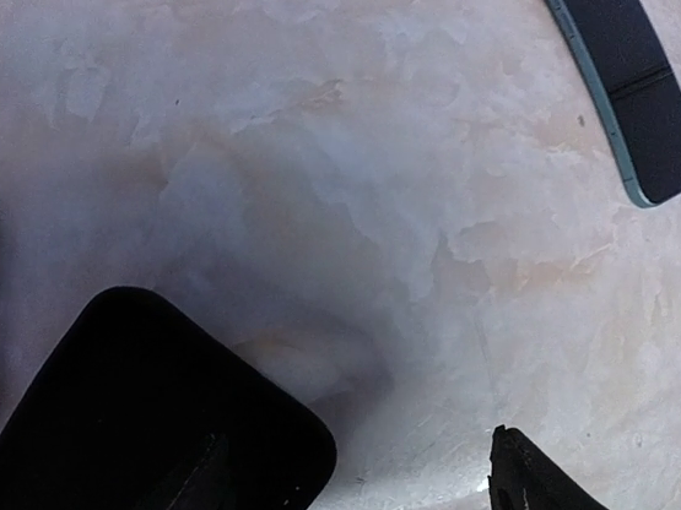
Work out how far the surface at <184, 101> is from the case near <146, 424>.
Answer: I get 3.5 inches.
What's the z-distance of the case near <146, 424> from the camera?
Answer: 3.8 inches or so.
Find the distance between the surface at <587, 352> and the camera.
Answer: Maybe 5.5 inches.
Can you estimate how far the surface at <657, 454> is from the surface at <587, 352>?
Answer: Around 3.0 inches, point to point.
the surface at <69, 194> vs the surface at <619, 289>, which is further away
Answer: The surface at <619, 289> is the more distant one.
how much further back is the surface at <457, 108> compared to the surface at <184, 101>
Answer: The surface at <457, 108> is farther by 0.8 inches.
The surface at <619, 289> and the surface at <69, 194>: distance?
Answer: That's roughly 7.5 inches.
Along the viewing direction, how far away is the surface at <657, 454>?
Answer: Its depth is about 5.7 inches.
